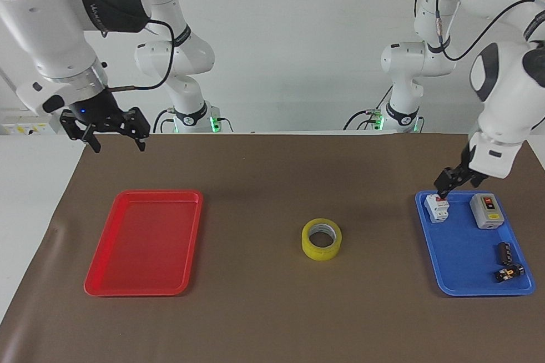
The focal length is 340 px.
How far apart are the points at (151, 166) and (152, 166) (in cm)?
0.4
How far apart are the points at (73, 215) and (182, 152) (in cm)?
38.1
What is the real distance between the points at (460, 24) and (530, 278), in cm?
122.6
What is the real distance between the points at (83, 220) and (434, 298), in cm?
102.5
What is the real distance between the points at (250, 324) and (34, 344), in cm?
51.0
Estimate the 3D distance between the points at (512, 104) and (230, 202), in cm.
78.2
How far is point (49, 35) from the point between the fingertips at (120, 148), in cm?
28.1
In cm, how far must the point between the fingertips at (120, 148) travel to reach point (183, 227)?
34.4
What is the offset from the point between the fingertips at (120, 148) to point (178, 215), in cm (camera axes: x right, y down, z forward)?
1.2, 15.4, 30.9
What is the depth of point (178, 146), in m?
1.21
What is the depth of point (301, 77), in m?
1.77
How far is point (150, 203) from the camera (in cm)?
104.9
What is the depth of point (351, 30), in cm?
157.9
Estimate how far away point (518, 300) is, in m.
0.90
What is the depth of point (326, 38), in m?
1.61
